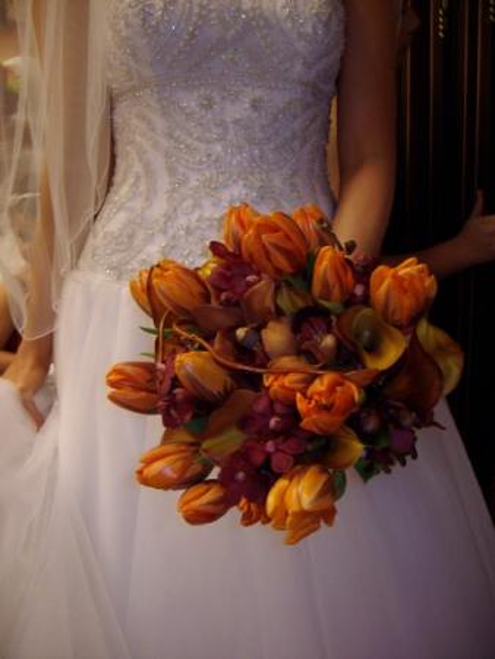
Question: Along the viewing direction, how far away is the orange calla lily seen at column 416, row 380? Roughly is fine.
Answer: ~792 millimetres

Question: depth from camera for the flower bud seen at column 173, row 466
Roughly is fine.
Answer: ~804 millimetres

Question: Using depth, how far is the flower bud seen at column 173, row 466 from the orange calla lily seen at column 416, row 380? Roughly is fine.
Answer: ~198 millimetres

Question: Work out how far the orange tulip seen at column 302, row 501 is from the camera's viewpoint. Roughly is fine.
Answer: ~742 millimetres

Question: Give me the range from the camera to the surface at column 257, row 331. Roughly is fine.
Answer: ~807 millimetres

